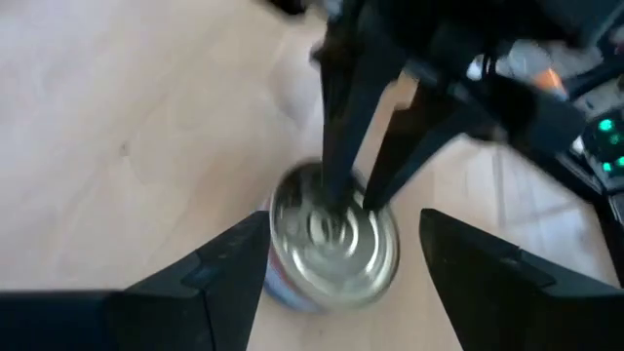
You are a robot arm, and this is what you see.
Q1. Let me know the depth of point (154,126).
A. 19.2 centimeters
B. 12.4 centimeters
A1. A

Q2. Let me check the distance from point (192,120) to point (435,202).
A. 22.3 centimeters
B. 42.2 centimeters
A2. A

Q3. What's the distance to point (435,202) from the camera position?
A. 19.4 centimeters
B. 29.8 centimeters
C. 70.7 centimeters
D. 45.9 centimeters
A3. B

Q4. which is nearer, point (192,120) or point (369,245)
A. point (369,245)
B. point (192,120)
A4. A

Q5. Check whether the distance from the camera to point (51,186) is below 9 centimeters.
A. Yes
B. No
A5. B

